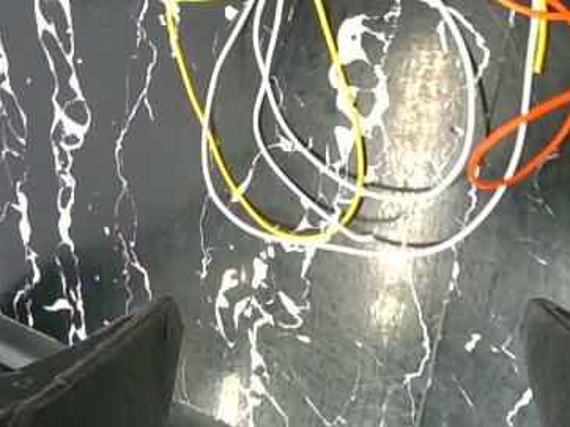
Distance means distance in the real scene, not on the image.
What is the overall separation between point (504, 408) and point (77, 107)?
0.794ft

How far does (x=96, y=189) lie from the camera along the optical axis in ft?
1.061

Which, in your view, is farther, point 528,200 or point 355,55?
point 355,55

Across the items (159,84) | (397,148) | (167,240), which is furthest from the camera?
(167,240)

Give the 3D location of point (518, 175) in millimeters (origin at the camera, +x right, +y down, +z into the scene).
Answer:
(77, -13, 197)

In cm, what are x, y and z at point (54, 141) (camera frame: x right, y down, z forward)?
(-11.7, -3.7, 33.2)

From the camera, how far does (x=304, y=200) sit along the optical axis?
258 millimetres

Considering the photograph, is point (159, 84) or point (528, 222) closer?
point (528, 222)

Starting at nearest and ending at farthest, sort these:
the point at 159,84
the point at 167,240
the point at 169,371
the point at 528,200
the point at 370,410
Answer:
the point at 169,371, the point at 528,200, the point at 370,410, the point at 159,84, the point at 167,240

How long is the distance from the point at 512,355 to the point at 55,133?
247 mm

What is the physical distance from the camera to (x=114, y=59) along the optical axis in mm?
297

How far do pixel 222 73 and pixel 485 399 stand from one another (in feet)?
0.563

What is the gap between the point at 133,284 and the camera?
32.6cm

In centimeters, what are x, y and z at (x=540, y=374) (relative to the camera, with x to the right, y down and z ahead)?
(5.7, 3.6, 13.1)

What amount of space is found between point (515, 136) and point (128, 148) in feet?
0.599

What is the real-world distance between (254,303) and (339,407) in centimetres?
6.1

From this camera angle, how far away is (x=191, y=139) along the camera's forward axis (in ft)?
0.929

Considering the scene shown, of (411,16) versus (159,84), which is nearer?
(411,16)

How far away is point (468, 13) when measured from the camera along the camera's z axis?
20.6 cm

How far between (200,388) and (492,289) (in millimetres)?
165

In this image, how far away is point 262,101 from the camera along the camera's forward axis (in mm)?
258

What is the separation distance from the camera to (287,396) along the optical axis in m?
0.289

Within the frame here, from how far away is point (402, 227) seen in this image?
237 mm
